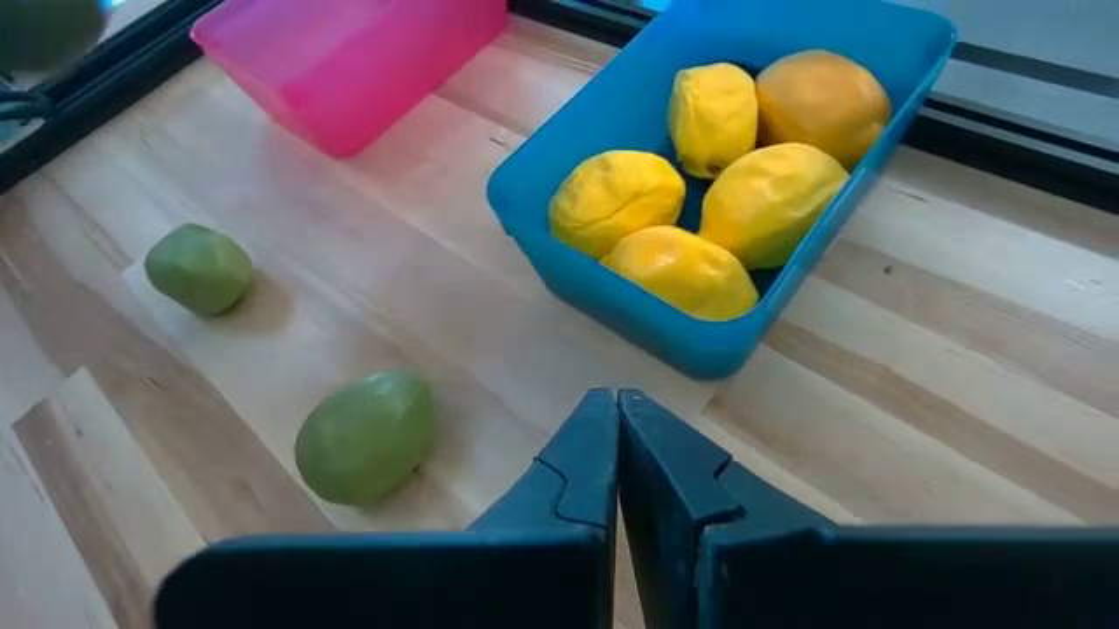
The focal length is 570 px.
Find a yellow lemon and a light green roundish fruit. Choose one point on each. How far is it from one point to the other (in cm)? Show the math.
Yellow lemon: pixel (619, 194), depth ≈ 25.3 cm
Light green roundish fruit: pixel (368, 434), depth ≈ 22.2 cm
Offset in the image plane ≈ 14.3 cm
Depth offset = 25.3 - 22.2 = 3.1 cm
Straight-line distance = √(offset in the image plane² + depth offset²) = √(14.3² + 3.1²) = 14.6 cm
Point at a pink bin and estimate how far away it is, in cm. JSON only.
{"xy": [336, 62], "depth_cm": 32.4}
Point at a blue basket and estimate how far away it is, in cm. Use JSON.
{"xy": [896, 37], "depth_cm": 25.3}
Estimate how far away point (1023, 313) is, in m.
0.24
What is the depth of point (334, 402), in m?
0.23
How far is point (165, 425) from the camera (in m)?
0.29
